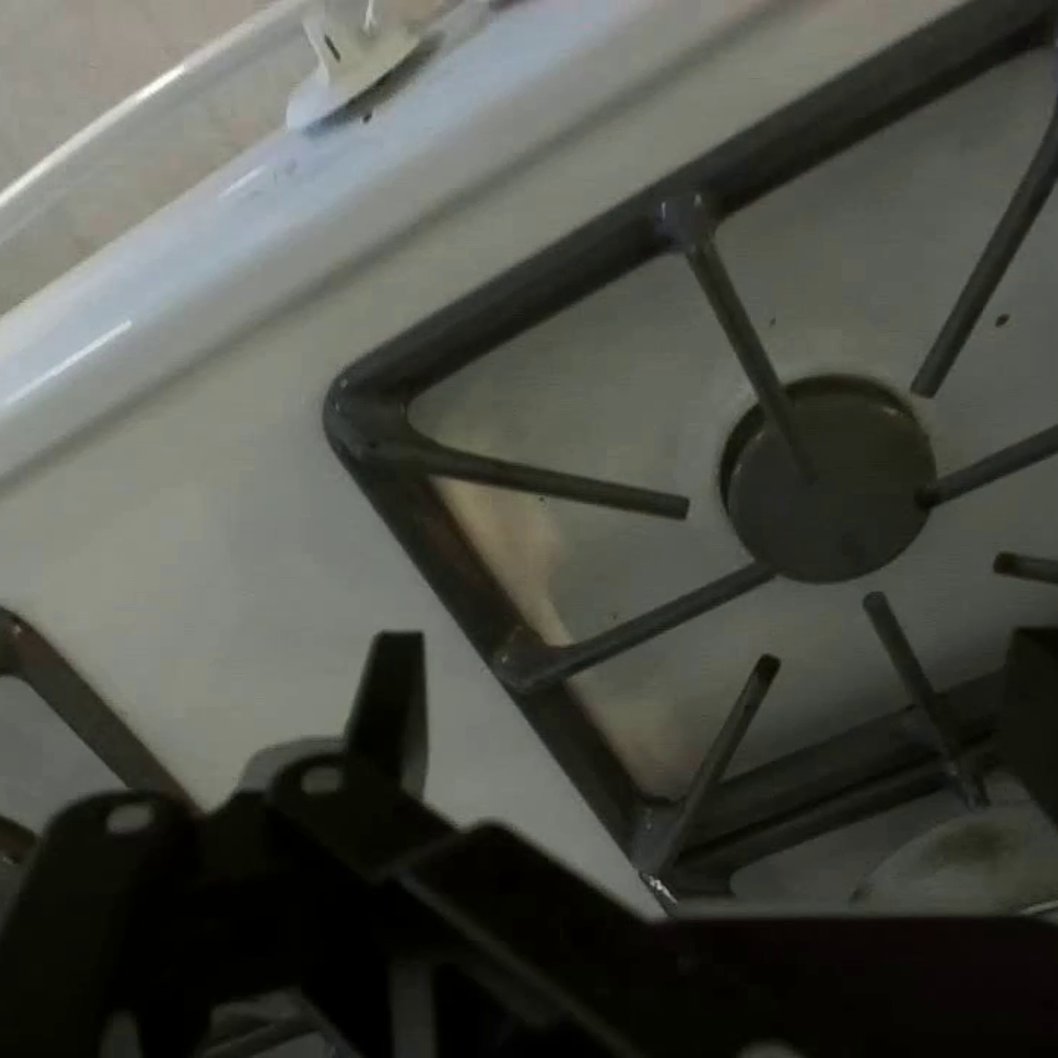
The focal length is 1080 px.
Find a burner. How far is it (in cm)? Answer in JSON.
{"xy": [829, 526], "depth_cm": 36.2}
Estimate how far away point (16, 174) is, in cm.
125.7
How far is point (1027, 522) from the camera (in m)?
0.380
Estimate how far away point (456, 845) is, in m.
0.096
